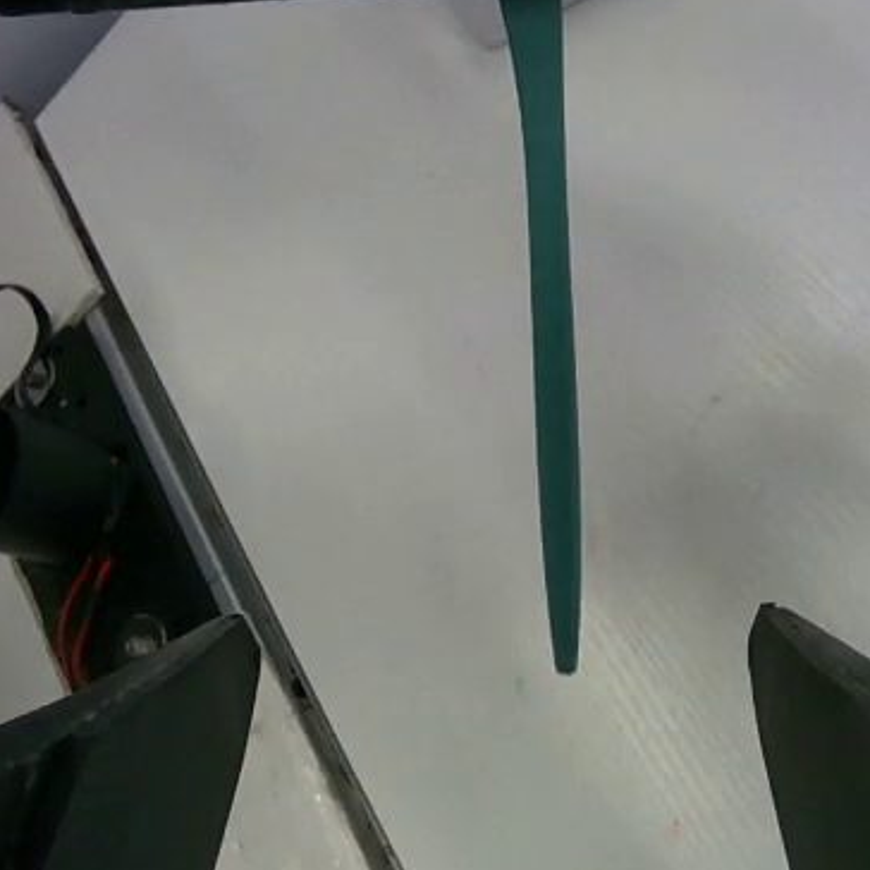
**What is the fingertip distance to the thin teal stick?
A: 0.245 m B: 0.096 m C: 0.154 m**
B

